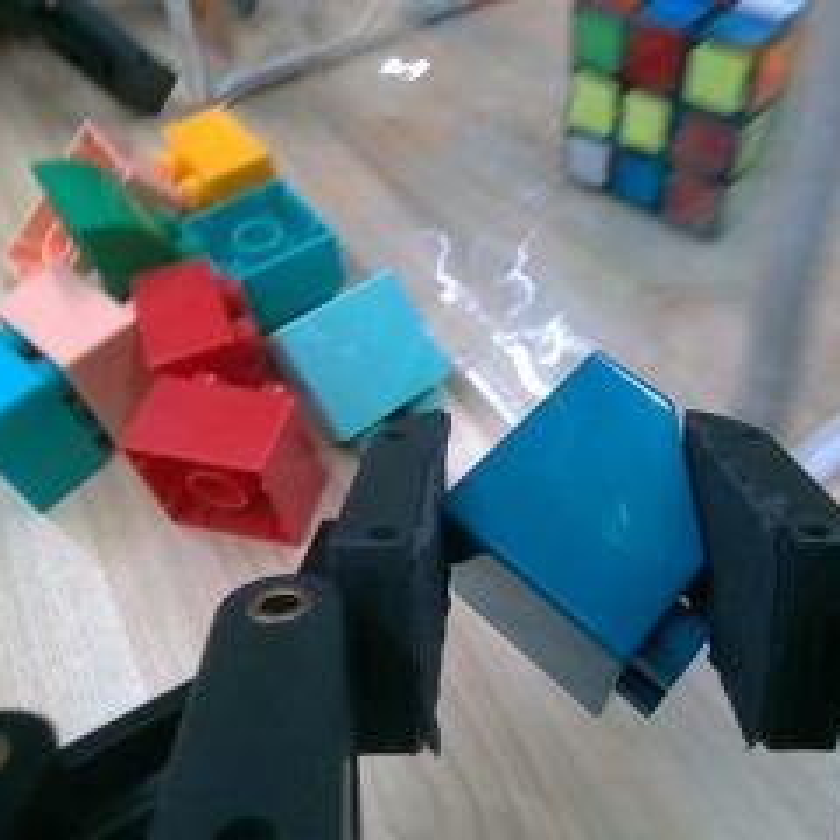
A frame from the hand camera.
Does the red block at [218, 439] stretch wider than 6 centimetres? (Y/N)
N

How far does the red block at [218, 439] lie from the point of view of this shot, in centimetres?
Looks like 14.9 centimetres.

